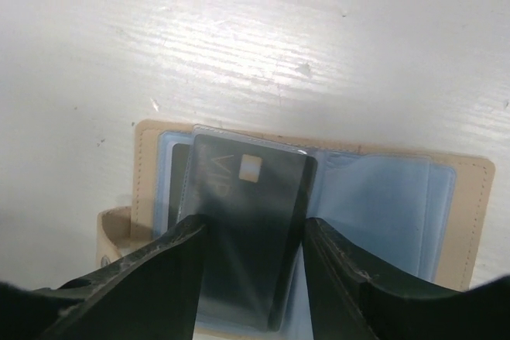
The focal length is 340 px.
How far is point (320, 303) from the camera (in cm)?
11.0
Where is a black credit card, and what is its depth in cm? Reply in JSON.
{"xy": [248, 181], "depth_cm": 14.8}
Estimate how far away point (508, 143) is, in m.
0.14
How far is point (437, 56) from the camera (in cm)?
14.0
